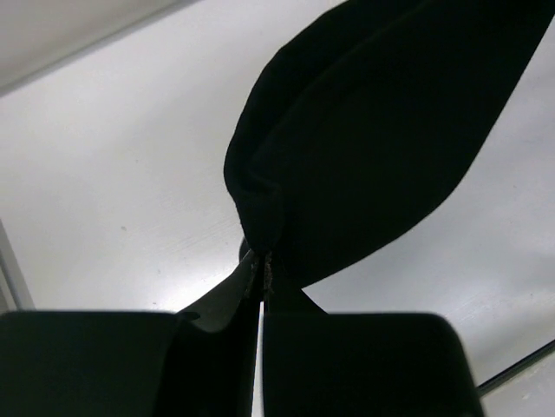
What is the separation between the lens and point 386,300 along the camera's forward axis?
462mm

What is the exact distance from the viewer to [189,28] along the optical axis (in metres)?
0.549

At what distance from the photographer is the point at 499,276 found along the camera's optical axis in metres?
0.465

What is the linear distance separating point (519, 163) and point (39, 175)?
0.714 m

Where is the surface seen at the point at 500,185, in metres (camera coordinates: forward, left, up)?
(0.489, -0.324, 0.038)

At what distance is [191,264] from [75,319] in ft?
1.503

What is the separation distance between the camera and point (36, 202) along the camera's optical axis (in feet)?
1.634

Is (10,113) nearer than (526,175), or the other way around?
(526,175)

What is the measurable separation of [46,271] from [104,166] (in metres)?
0.170

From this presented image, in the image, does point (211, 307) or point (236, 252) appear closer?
point (211, 307)

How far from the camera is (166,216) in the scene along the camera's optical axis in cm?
49.0

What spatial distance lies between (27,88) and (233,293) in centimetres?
62.8

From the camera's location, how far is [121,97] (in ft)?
1.730

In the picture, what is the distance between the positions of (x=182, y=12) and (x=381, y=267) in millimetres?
509

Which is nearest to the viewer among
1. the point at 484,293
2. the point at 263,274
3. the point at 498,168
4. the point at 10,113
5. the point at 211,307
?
the point at 211,307

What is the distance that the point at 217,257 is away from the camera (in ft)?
1.566

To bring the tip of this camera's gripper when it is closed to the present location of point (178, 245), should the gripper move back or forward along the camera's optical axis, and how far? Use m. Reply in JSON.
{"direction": "forward", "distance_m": 0.332}

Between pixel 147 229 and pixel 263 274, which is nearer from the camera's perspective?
pixel 263 274

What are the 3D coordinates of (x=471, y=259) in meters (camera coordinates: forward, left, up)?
(0.471, -0.270, -0.066)

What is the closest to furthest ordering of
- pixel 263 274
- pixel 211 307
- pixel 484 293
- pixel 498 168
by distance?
1. pixel 211 307
2. pixel 263 274
3. pixel 484 293
4. pixel 498 168

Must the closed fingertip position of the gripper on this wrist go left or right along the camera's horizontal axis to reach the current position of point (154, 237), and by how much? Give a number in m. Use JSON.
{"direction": "left", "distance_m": 0.169}

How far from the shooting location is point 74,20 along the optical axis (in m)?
0.504

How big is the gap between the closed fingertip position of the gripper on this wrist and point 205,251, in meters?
0.345

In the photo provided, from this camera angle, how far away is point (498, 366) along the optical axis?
445 millimetres

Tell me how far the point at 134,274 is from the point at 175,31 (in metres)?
0.388

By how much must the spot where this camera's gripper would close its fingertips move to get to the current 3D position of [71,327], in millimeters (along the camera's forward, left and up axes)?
(-116, 14, 5)

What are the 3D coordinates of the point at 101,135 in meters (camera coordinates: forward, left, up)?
(0.516, 0.270, 0.117)
